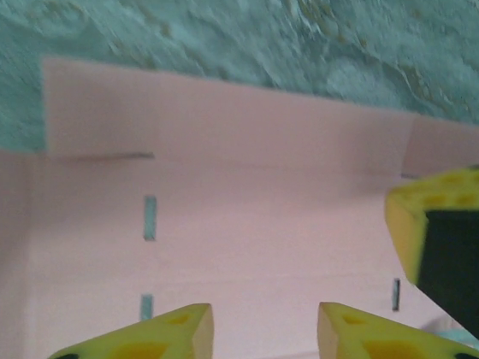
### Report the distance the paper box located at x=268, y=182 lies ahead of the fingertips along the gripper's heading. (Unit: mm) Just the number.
93

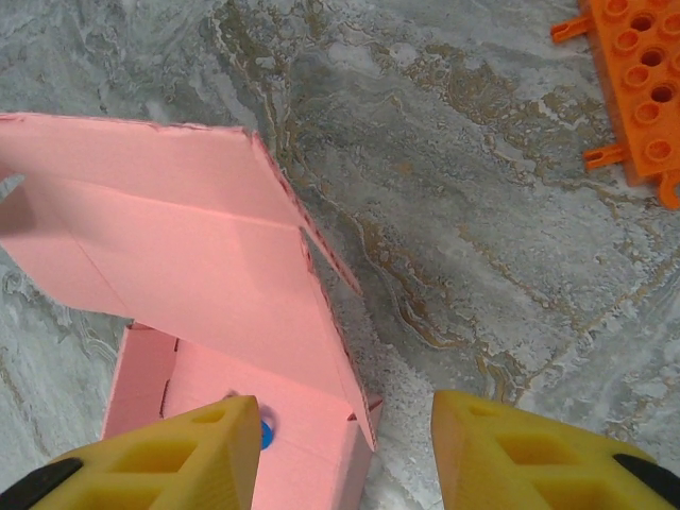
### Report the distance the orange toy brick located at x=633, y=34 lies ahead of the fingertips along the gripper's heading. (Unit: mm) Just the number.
121

